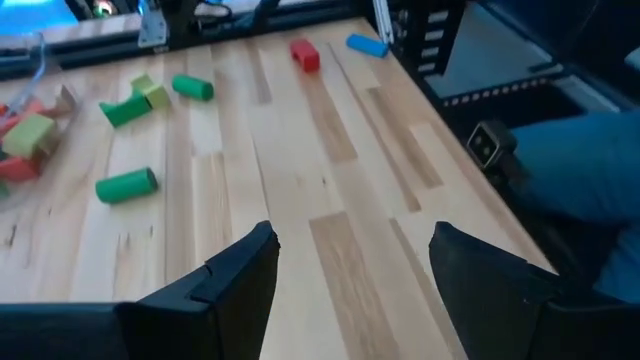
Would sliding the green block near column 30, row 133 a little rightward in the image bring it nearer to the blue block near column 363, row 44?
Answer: yes
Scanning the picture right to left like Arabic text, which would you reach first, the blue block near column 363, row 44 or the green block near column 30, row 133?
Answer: the blue block
